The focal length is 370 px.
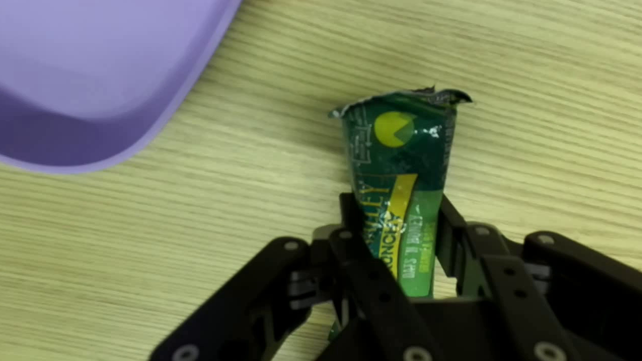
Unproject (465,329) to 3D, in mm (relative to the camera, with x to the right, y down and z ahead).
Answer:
(33, 34, 84)

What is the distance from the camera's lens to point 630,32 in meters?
0.16

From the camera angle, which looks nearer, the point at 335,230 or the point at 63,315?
the point at 335,230

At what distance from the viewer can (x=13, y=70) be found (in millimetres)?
169

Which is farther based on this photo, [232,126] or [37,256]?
[37,256]

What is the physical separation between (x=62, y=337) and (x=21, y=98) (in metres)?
0.16

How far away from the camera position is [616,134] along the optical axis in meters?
0.18

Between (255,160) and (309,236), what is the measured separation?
53 millimetres

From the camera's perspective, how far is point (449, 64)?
0.17 meters

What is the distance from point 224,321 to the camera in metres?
0.09

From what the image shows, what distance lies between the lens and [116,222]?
20.6cm

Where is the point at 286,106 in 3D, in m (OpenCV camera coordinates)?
(-0.017, -0.035, 0.177)

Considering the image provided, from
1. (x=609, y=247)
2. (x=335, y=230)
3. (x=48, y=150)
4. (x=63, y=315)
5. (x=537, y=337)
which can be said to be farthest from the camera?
(x=63, y=315)

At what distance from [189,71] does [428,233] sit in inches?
4.45

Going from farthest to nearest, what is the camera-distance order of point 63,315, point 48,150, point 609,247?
point 63,315, point 609,247, point 48,150

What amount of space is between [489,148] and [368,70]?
0.07 m

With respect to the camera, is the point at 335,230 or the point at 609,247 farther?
the point at 609,247

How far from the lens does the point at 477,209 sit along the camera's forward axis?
0.20 metres

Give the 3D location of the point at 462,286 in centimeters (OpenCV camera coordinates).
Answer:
(4.8, 3.6, 12.4)

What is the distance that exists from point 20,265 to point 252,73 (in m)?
0.18

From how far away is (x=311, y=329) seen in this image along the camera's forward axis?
0.781 ft

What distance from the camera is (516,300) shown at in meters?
0.08

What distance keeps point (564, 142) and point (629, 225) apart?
6.7cm
